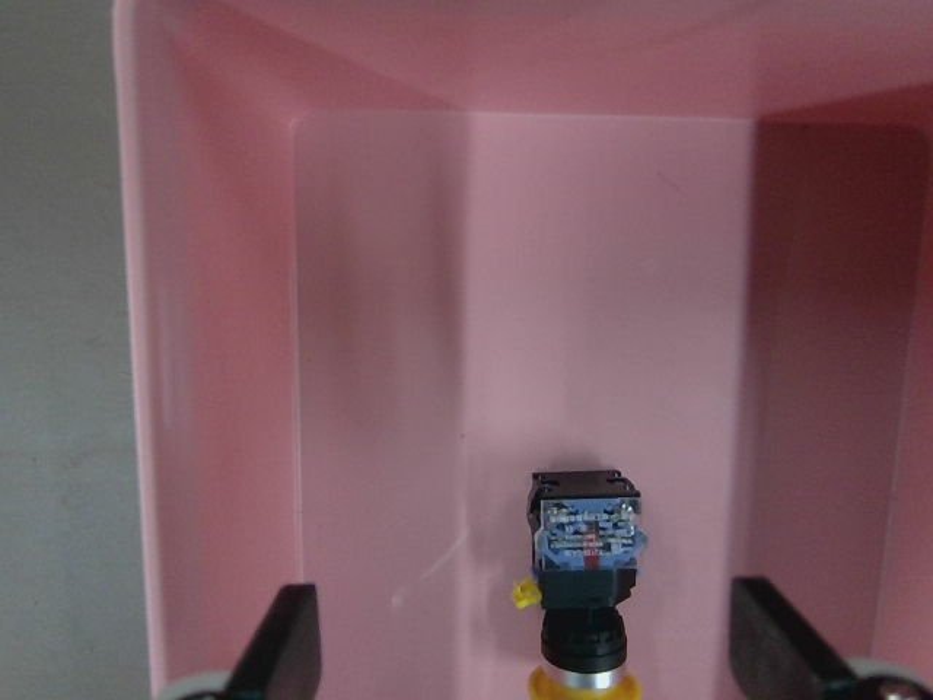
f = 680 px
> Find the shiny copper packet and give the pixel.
not in the image
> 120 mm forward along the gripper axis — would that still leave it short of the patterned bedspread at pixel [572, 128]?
not in view
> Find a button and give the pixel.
[586, 576]
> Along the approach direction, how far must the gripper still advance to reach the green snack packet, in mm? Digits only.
green snack packet not found
